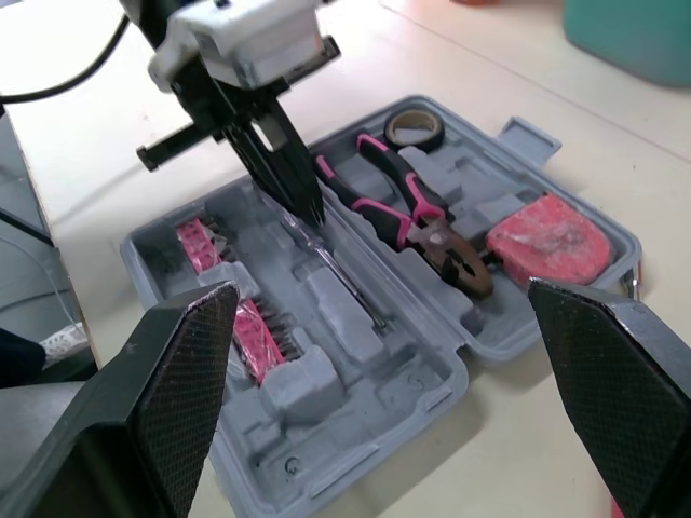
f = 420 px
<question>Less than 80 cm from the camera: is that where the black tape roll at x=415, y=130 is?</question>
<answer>Yep.</answer>
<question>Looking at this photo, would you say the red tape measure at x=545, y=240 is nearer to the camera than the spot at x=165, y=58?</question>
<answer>Nope.</answer>
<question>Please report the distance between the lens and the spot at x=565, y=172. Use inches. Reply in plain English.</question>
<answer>From where the picture was taken, the spot at x=565, y=172 is about 11.3 in away.</answer>
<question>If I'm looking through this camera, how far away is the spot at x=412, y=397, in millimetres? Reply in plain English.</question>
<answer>The spot at x=412, y=397 is at a depth of 198 mm.</answer>
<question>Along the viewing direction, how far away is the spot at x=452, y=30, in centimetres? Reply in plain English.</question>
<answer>Measured from the camera, the spot at x=452, y=30 is 43.2 cm away.</answer>
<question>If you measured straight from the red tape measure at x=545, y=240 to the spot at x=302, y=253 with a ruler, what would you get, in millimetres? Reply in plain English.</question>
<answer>The segment joining the red tape measure at x=545, y=240 and the spot at x=302, y=253 has a length of 141 mm.</answer>
